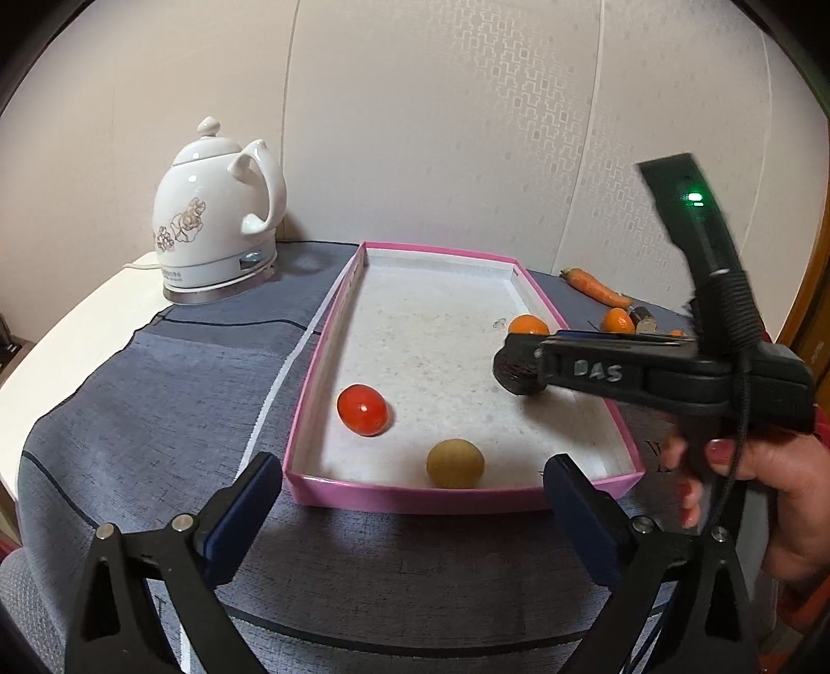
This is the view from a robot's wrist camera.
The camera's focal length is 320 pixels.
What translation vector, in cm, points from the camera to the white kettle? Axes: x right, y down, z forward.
[-18.2, -15.6, 23.4]
